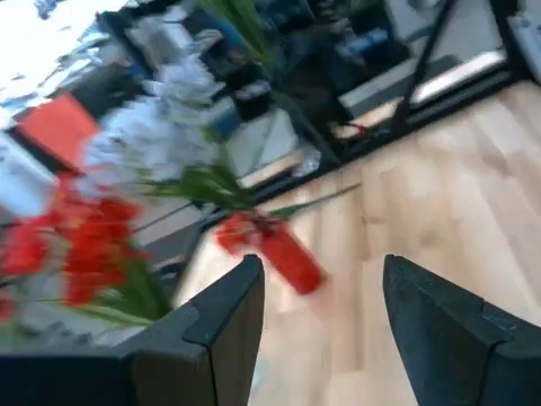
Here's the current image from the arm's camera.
nearer the camera? the point at <108, 151> or the point at <100, 103>

The point at <108, 151>

nearer the camera? the point at <331, 291> or the point at <228, 324>

The point at <228, 324>

nearer the camera? the point at <361, 229> or the point at <67, 123>

The point at <361, 229>

Let me know the depth of the point at <499, 72>. In millimetres, please.

607 mm

How far from the point at <100, 103> is the point at <331, 291>? In millimetres, please.

4299 mm

